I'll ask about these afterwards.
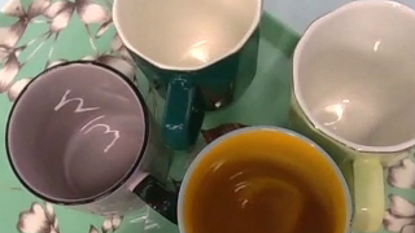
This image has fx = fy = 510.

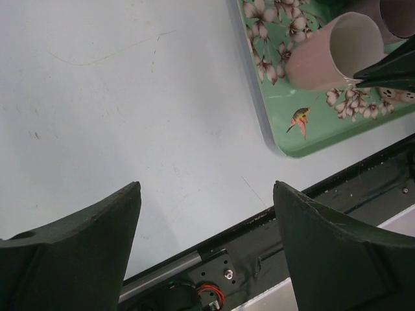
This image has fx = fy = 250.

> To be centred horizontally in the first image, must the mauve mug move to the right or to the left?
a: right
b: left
a
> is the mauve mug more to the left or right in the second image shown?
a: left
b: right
b
